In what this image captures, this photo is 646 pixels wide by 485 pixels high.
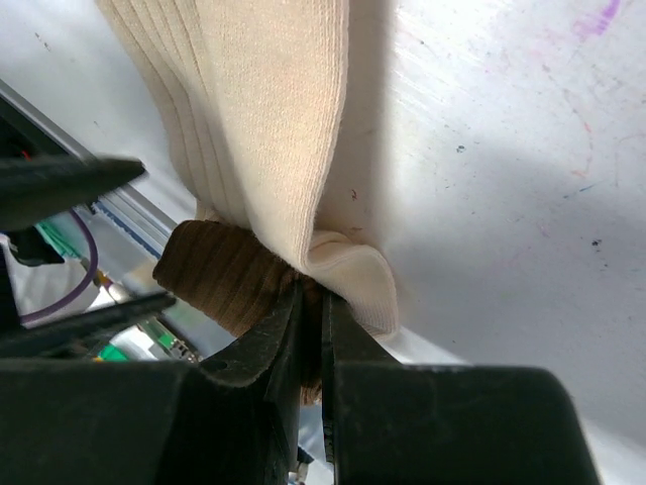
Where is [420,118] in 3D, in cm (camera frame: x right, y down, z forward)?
(1.7, -2.3, 7.6)

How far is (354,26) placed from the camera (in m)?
0.071

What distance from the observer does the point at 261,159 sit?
0.095 metres

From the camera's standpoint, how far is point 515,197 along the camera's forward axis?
7.5 cm

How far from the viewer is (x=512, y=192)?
74 mm

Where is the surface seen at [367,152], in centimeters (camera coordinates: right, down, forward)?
(0.8, -2.0, 9.1)

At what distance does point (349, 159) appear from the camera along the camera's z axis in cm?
9.7

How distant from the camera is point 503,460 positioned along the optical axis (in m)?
0.029

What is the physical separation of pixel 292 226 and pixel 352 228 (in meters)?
0.023

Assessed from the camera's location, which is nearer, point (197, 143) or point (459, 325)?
point (459, 325)

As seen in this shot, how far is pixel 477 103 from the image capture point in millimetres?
66

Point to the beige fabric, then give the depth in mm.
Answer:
[262,121], 89 mm

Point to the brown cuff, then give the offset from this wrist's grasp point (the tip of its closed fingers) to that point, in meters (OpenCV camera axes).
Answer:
(217, 278), offset (-0.037, -0.004, -0.003)

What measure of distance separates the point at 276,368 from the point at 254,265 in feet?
0.246

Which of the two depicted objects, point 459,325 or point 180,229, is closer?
point 459,325

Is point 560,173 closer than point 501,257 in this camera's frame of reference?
Yes

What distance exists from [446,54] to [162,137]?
130 mm

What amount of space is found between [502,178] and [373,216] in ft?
0.129

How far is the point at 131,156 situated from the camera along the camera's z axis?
0.202 meters
